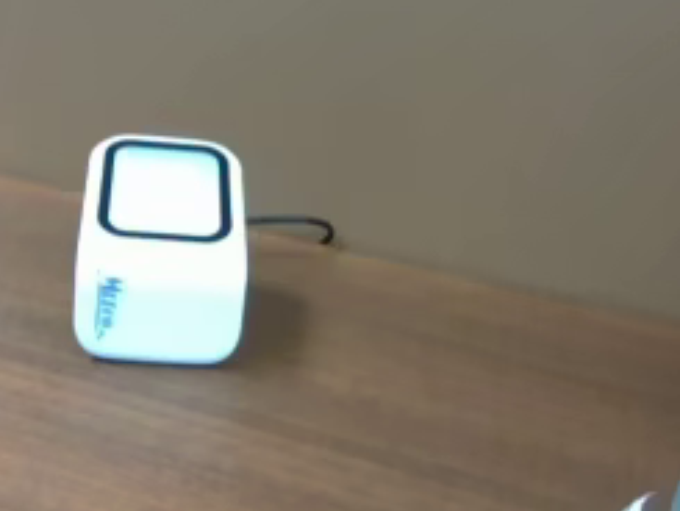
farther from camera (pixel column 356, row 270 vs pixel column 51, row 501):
pixel column 356, row 270
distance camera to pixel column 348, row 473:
41.9 cm
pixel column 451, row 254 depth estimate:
63.7 cm
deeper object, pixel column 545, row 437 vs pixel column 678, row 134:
pixel column 678, row 134
